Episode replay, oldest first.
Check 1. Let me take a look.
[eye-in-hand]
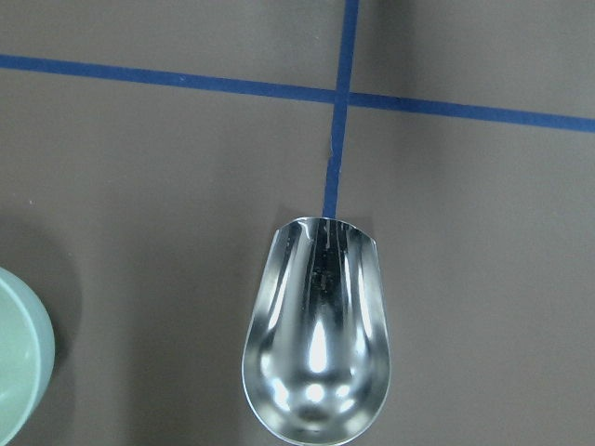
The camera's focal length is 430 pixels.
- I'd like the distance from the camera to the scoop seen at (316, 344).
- Roughly 28.7cm.
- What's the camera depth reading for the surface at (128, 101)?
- Looks like 31.5cm.
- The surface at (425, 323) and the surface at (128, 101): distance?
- 27.1cm or so.
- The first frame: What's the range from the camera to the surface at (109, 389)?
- Close to 31.4cm.
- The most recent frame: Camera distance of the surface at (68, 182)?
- About 31.5cm from the camera.
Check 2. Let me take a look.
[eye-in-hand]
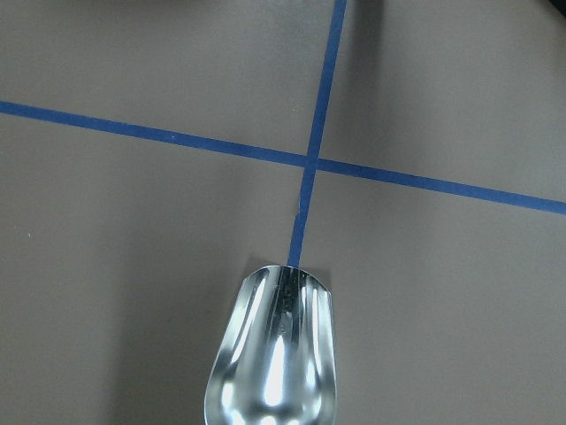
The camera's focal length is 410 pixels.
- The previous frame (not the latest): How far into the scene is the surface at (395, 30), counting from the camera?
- The depth is 31.5cm.
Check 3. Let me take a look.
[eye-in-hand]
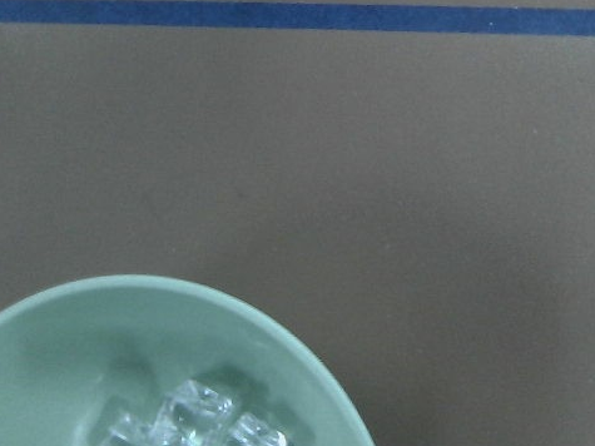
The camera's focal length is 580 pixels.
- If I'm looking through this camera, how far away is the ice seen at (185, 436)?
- It's roughly 19.3cm from the lens.
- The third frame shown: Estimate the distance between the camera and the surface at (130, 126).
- 21.7cm.
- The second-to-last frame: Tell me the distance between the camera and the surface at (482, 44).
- It's 35.1cm away.
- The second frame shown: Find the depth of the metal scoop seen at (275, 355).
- I'd estimate 31.2cm.
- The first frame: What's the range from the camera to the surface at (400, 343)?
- Approximately 31.6cm.
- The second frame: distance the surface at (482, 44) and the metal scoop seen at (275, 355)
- They're about 31.1cm apart.
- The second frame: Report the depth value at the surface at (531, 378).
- Maybe 34.0cm.
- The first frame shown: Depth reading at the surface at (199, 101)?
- The camera is 31.5cm from the surface at (199, 101).
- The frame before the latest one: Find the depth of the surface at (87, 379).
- It's roughly 33.3cm from the lens.
